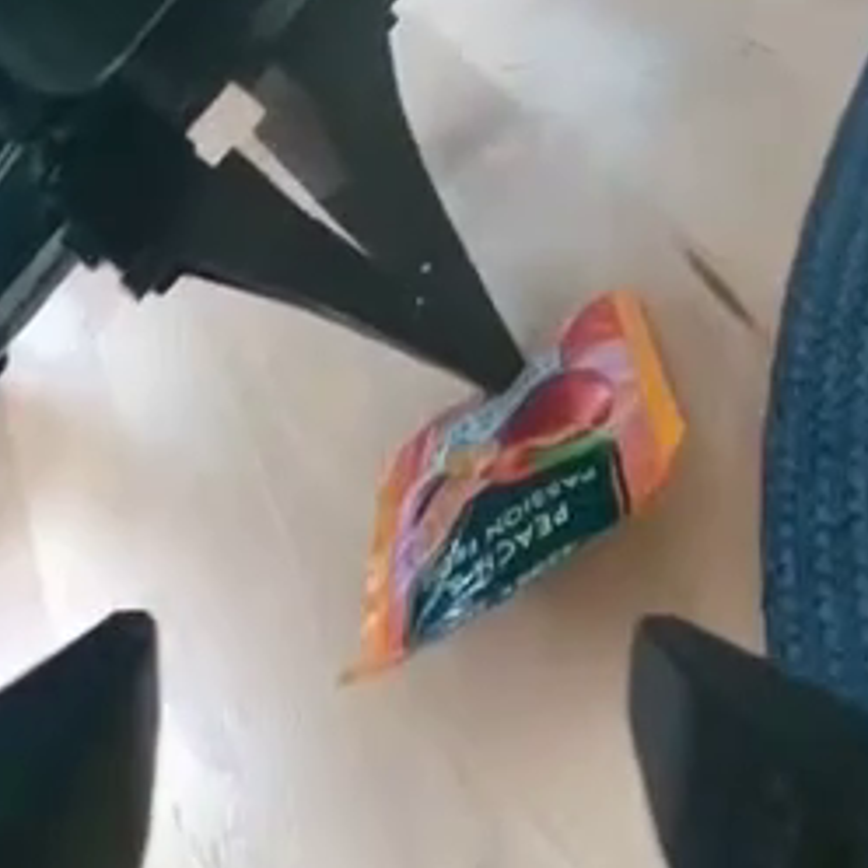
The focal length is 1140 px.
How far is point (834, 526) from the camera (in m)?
0.17
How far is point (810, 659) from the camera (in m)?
0.16
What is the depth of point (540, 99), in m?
0.26
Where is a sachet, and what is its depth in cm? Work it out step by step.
Location: (516, 512)
Opposite edges: (361, 593), (668, 366)
Span in the image = √((668 - 361)² + (593 - 366)²) = 382 px
Physical span ≈ 7.0 cm
Distance from the camera = focal length × physical span / span in the image = 1140 × 7.0 / 382 = 20.9 cm
